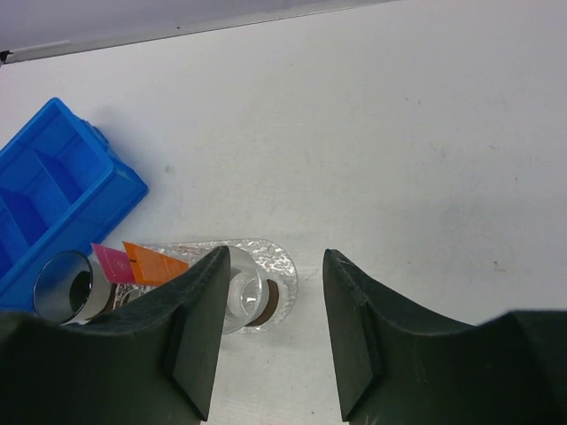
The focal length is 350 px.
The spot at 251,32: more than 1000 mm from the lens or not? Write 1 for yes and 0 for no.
0
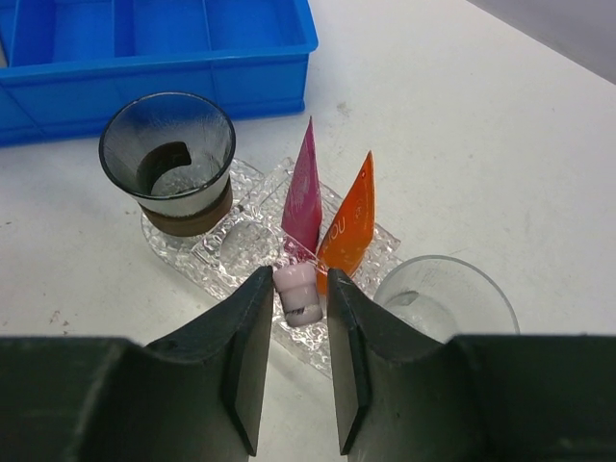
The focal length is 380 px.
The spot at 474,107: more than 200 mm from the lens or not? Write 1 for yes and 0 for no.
1
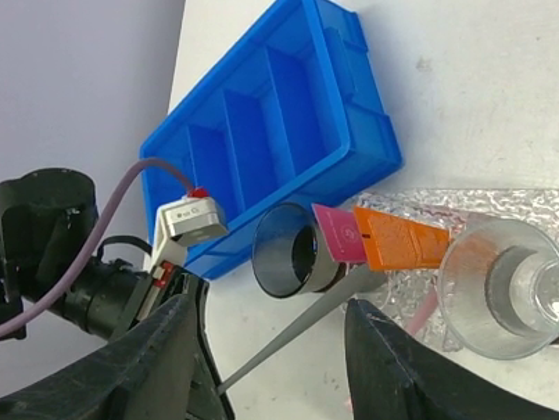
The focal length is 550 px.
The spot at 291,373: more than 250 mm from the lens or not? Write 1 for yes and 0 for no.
1
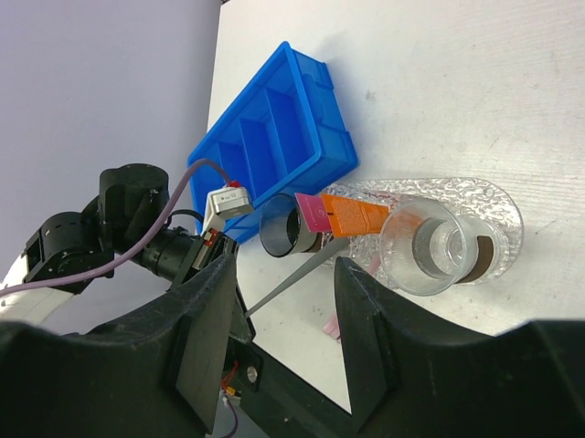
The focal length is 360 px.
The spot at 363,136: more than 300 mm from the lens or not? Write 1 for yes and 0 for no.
1
